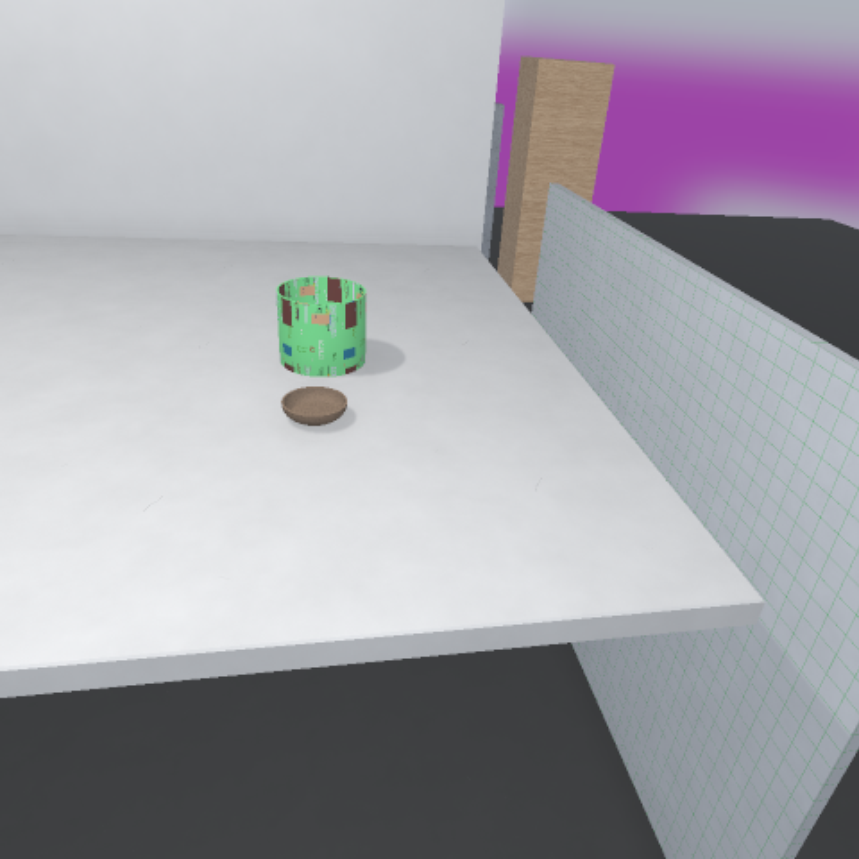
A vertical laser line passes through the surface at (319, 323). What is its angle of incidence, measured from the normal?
Around 90 degrees
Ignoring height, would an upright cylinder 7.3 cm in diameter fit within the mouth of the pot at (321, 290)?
Yes
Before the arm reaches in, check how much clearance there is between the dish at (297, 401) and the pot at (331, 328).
Around 6.8 cm
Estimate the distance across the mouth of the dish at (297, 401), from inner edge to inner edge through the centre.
Around 6.9 cm
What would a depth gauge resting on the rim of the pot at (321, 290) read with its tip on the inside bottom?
Around 9.1 cm
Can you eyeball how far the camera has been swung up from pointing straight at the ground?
Around 60 degrees
